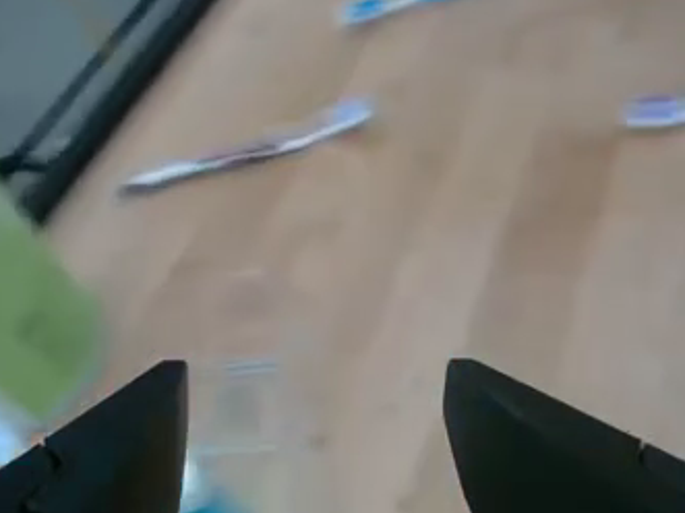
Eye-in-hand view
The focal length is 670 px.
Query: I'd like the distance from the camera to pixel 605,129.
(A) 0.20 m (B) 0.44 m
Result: (B)
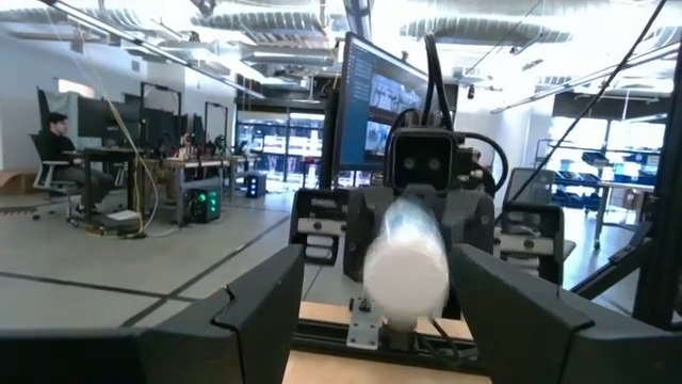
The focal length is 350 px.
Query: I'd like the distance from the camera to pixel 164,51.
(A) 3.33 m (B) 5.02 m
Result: (B)
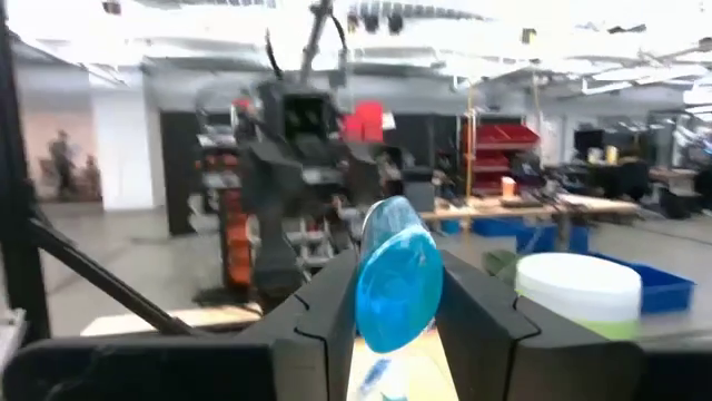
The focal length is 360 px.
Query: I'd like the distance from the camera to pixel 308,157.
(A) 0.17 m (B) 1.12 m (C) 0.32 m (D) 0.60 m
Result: (C)
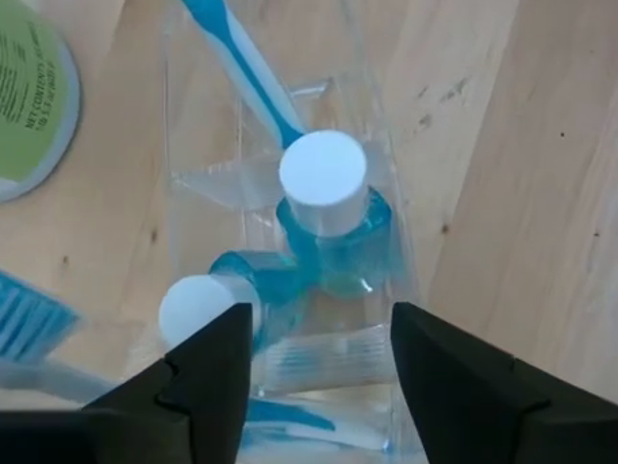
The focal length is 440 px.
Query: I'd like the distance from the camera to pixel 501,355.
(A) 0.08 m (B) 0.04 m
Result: (A)
